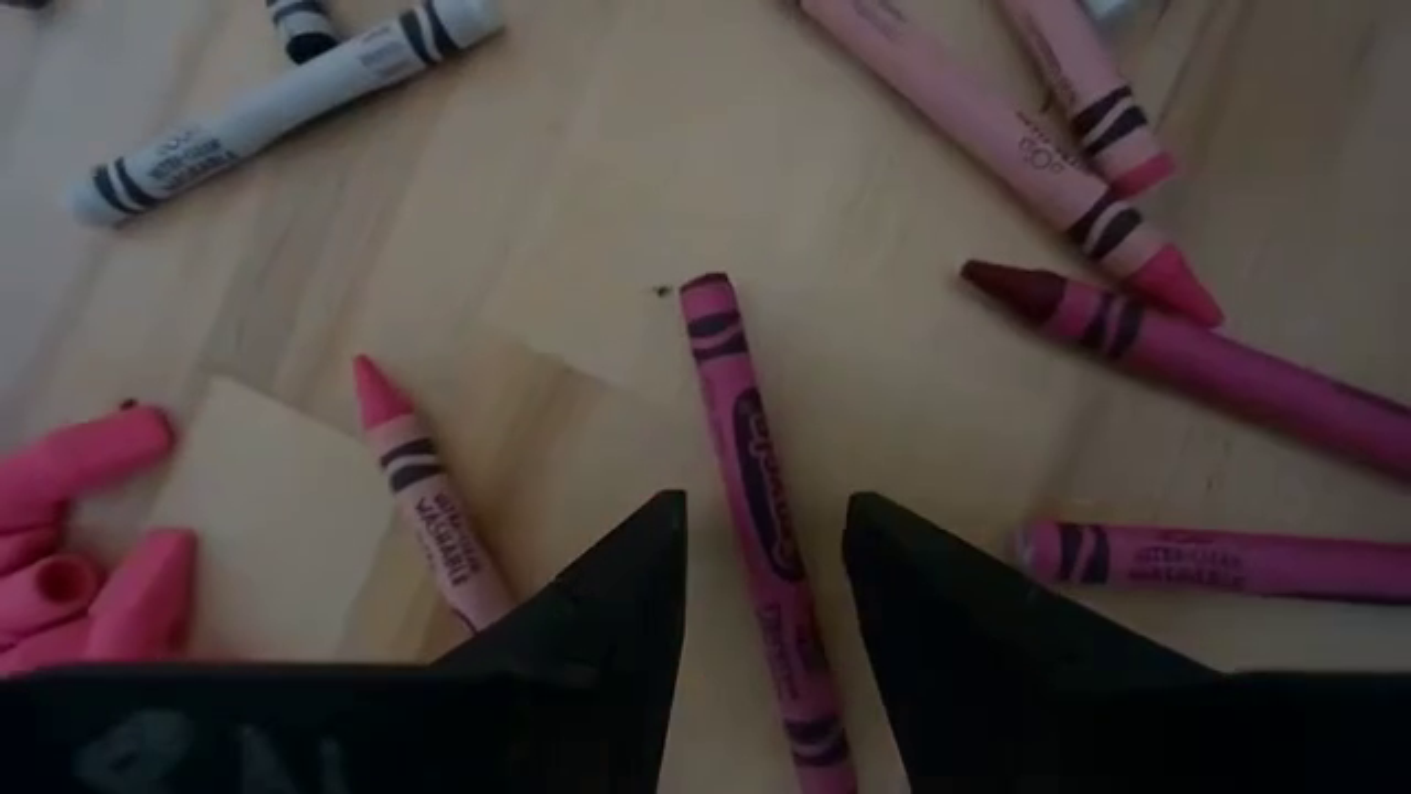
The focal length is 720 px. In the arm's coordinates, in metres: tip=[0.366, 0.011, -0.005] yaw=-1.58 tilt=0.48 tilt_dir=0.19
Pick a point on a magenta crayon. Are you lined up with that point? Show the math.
Magenta crayon: pixel (746, 462)
Where the gripper would land: (776, 527)
Error right in the image: about -0.005 m
Error up in the image: about 0.010 m
Image right, in the arm's axes = (cos(yaw), sin(yaw)) = (cos(-1.58), sin(-1.58)) = (-0.009, -1.000)
Image up, in the arm's axes = (-sin(yaw), cos(yaw)) = (1.000, -0.009)
Move = error right * image right + error up * image up = -0.005 * (-0.009, -1.000) + 0.010 * (1.000, -0.009) = (0.010, 0.005) m
New position = tip + move = (0.366, 0.011) + (0.010, 0.005) = (0.376, 0.016) m
Distance to move = sqrt(0.010^2 + 0.005^2) = 0.011 m
Lined up (within 0.02 m)? 0.011 < 0.02, so yes
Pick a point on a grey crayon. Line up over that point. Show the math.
Grey crayon: pixel (289, 100)
Where the gripper would land: (776, 527)
Error right in the image: about -0.080 m
Error up in the image: about 0.069 m
Image right, in the arm's axes = (cos(yaw), sin(yaw)) = (cos(-1.58), sin(-1.58)) = (-0.009, -1.000)
Image up, in the arm's axes = (-sin(yaw), cos(yaw)) = (1.000, -0.009)
Move = error right * image right + error up * image up = -0.080 * (-0.009, -1.000) + 0.069 * (1.000, -0.009) = (0.070, 0.079) m
New position = tip + move = (0.366, 0.011) + (0.070, 0.079) = (0.436, 0.090) m
Distance to move = sqrt(0.070^2 + 0.079^2) = 0.106 m
Lined up before the move (within 0.02 m)? 0.106 >= 0.02, so no
